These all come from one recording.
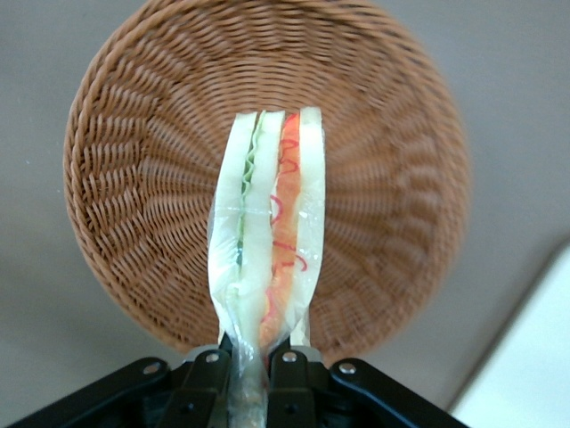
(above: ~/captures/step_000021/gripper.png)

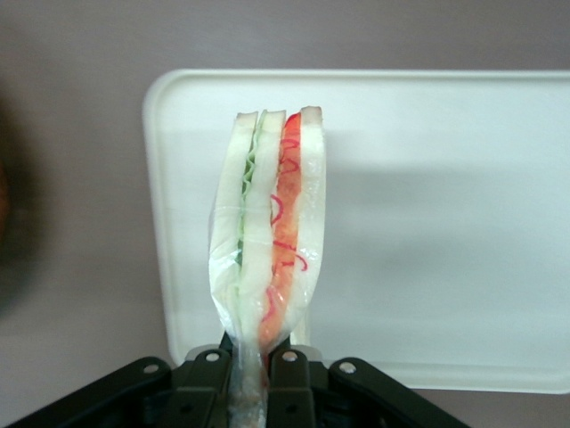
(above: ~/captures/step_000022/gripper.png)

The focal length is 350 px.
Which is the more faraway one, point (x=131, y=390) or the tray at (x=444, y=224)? tray at (x=444, y=224)
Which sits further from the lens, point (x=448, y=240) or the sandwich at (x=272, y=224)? point (x=448, y=240)
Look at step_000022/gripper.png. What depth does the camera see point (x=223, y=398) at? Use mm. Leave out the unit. 101
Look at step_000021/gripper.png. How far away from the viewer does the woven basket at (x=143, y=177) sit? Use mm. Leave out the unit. 294
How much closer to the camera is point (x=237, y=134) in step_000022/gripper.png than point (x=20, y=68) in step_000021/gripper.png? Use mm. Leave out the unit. 140
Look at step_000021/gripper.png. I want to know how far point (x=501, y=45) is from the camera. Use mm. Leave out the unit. 255
